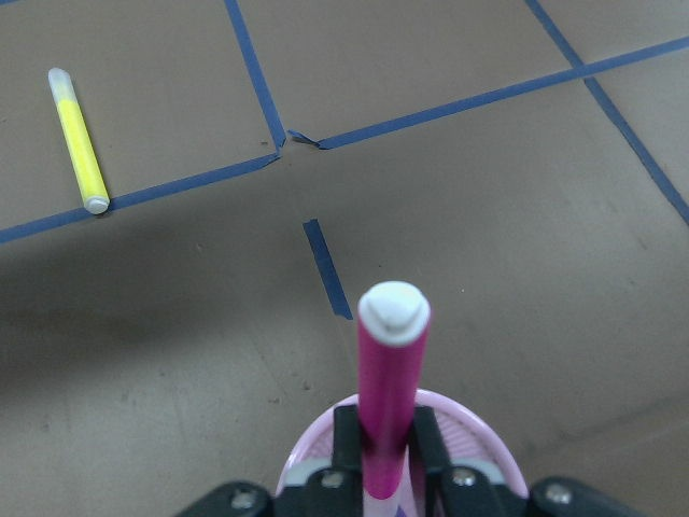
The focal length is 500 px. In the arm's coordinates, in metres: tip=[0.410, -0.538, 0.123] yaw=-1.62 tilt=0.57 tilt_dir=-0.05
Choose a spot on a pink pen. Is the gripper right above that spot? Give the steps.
Pink pen: at (389, 387)
Going straight down, the gripper lands at: (384, 442)
Error right in the picture ≈ 0.000 m
Error up in the picture ≈ 0.007 m
Picture right, in the arm's axes = (cos(yaw), sin(yaw)) = (cos(-1.62), sin(-1.62)) = (-0.049, -0.999)
Picture up, in the arm's axes = (-sin(yaw), cos(yaw)) = (0.999, -0.049)
Move = error right × picture right + error up × picture up = 0.000 × (-0.049, -0.999) + 0.007 × (0.999, -0.049) = (0.007, 0.000) m
New position = tip + move = (0.410, -0.538) + (0.007, 0.000) = (0.417, -0.538) m
Distance to move = √(0.007² + 0.000²) = 0.007 m
Lined up (within 0.02 m)? 0.007 < 0.02, so yes
